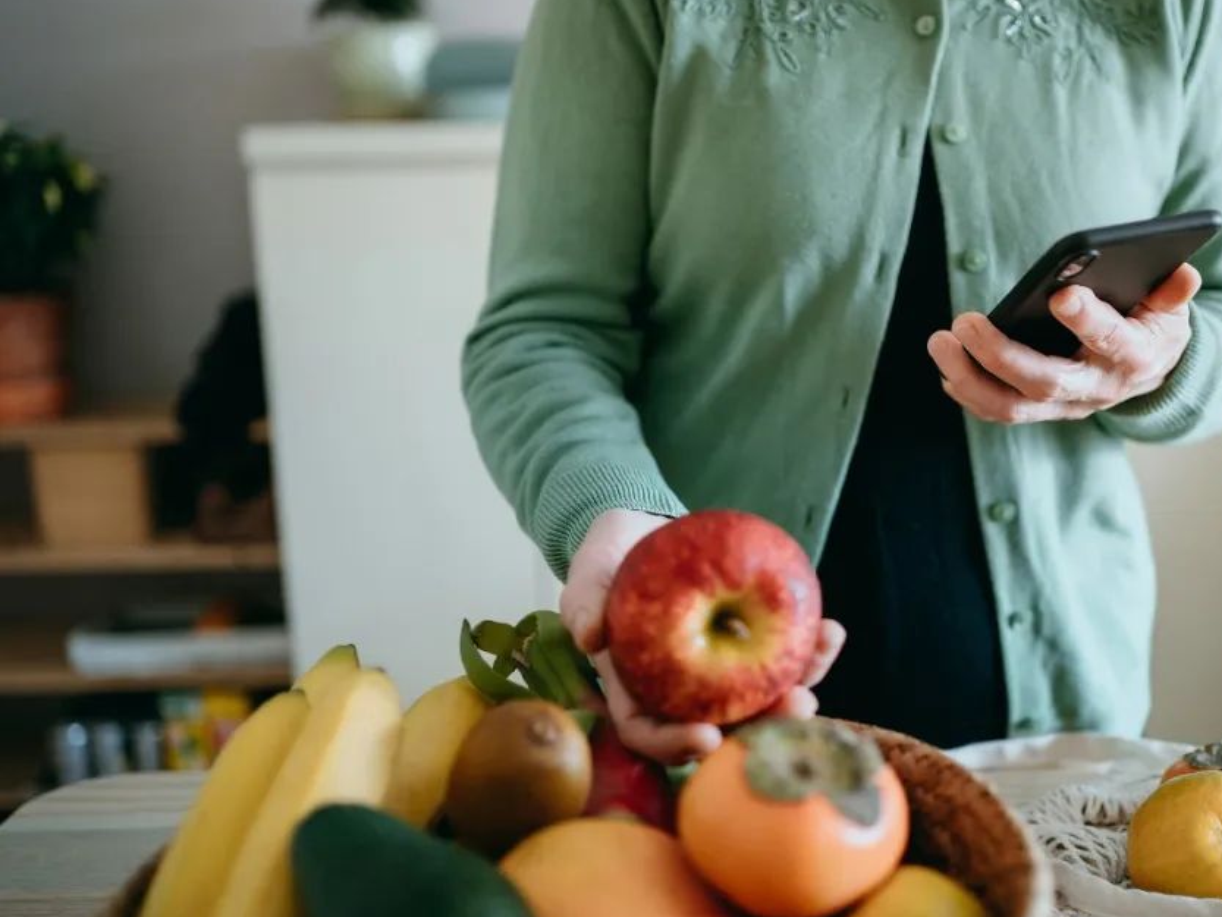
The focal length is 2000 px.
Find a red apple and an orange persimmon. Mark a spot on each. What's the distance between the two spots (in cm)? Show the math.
Red apple: at (713, 616), depth ≈ 83.0 cm
Orange persimmon: at (794, 819), depth ≈ 71.2 cm
Offset in the image plane ≈ 7.1 cm
Depth offset = 83.0 − 71.2 = 11.8 cm
Straight-line distance = √(offset in the image plane² + depth offset²) = √(7.1² + 11.8²) = 13.8 cm
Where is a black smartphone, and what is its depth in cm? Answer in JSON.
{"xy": [1102, 273], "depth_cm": 100.8}
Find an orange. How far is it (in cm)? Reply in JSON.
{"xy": [1213, 841], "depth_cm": 89.6}
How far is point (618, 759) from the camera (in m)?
0.807
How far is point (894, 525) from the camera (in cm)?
119.1
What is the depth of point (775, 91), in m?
1.138
